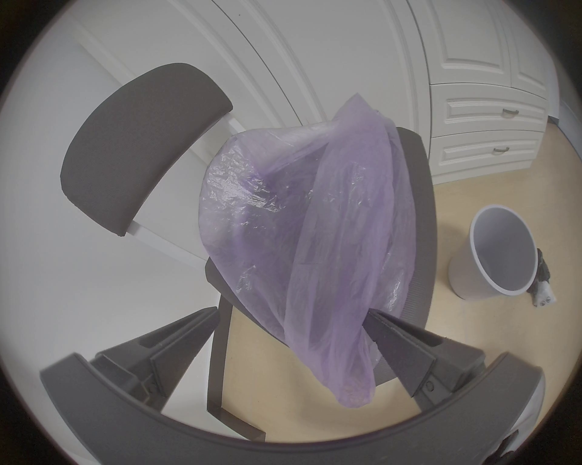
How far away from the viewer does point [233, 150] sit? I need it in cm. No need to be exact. 20 cm
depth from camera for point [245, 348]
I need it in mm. 622 mm
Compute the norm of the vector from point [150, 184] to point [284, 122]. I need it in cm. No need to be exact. 39 cm
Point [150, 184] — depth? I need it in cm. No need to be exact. 21 cm
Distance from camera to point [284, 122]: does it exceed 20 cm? yes
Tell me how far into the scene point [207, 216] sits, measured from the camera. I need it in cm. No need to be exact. 19 cm
